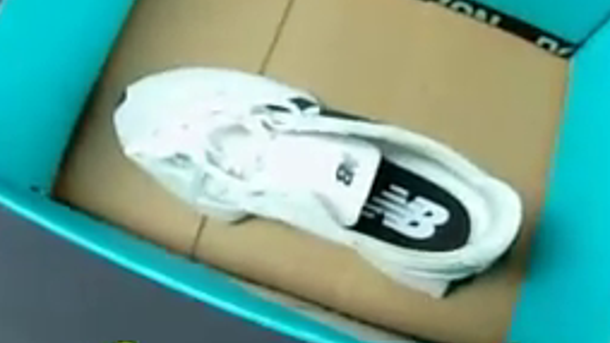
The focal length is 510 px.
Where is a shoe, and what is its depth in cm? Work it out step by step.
Pixel: (236, 145)
Edge pixels: (297, 227), (337, 114)
Span in the image = √((337 − 297)² + (227 − 114)²) = 120 px
Physical span ≈ 7.2 cm
Depth = focal length × physical span / span in the image = 510 × 7.2 / 120 = 30.6 cm
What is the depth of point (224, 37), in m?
0.41
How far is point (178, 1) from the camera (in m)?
0.42
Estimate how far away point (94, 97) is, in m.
0.40
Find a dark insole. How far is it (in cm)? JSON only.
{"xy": [411, 212], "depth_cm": 34.0}
